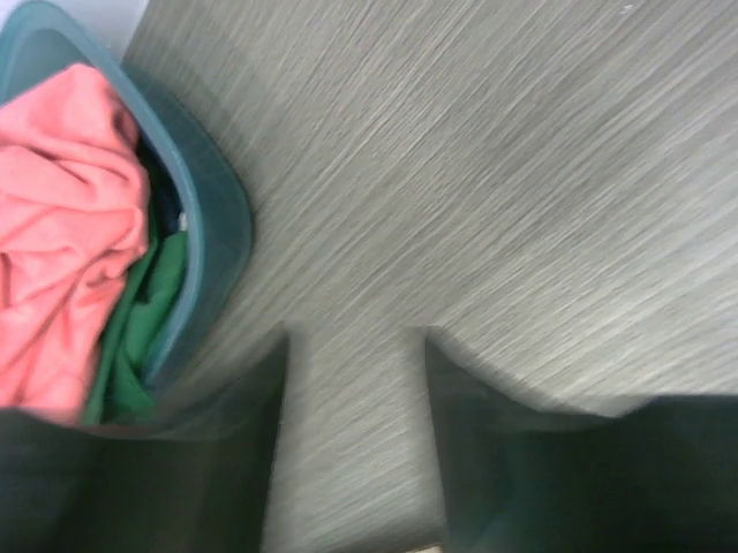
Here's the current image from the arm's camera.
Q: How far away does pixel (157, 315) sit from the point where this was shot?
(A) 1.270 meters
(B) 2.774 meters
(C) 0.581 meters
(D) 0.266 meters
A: (D) 0.266 meters
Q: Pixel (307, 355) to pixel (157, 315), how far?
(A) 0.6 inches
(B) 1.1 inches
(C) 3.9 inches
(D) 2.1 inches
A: (C) 3.9 inches
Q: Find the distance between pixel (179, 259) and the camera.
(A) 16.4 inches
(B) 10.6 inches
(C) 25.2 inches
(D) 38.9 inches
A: (B) 10.6 inches
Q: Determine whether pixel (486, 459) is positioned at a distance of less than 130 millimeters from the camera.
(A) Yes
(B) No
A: (A) Yes
